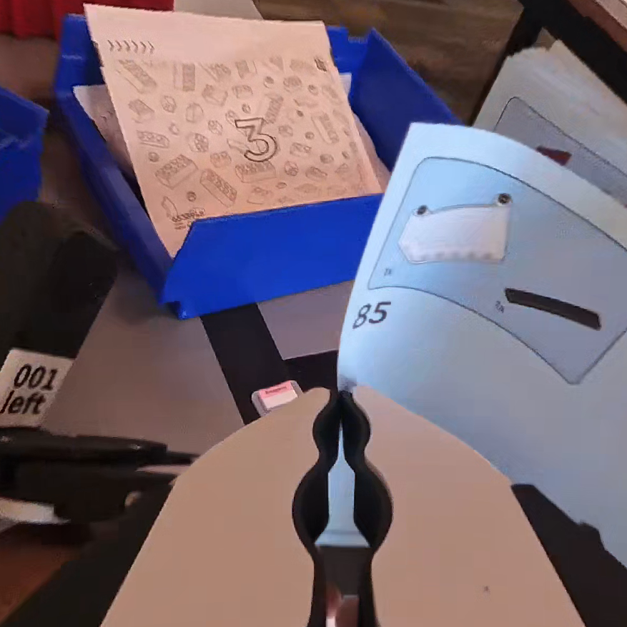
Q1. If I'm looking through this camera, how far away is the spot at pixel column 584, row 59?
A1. approx. 1.648 metres

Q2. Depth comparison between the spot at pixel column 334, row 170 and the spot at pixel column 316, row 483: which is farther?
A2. the spot at pixel column 334, row 170

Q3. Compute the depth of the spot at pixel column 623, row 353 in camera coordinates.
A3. approx. 0.124 metres

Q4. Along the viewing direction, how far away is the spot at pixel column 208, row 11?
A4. approx. 0.715 metres

